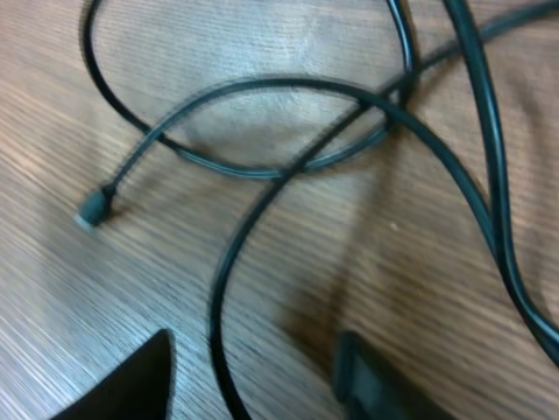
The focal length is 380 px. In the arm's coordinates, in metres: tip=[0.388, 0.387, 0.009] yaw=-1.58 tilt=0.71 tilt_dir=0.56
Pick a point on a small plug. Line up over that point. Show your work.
Small plug: at (94, 210)
Going straight down, the gripper lands at: (287, 336)
Gap right in the image ≈ -0.078 m
Gap up in the image ≈ 0.041 m
Image right, in the arm's axes = (cos(yaw), sin(yaw)) = (cos(-1.58), sin(-1.58)) = (-0.009, -1.000)
Image up, in the arm's axes = (-sin(yaw), cos(yaw)) = (1.000, -0.009)
Move = gap right × image right + gap up × image up = -0.078 × (-0.009, -1.000) + 0.041 × (1.000, -0.009) = (0.042, 0.078) m
Target = tip + move = (0.388, 0.387) + (0.042, 0.078) = (0.430, 0.465) m
Length of the move = √(0.042² + 0.078²) = 0.089 m
Lined up before moving (within 0.02 m)? 0.089 ≥ 0.02, so no
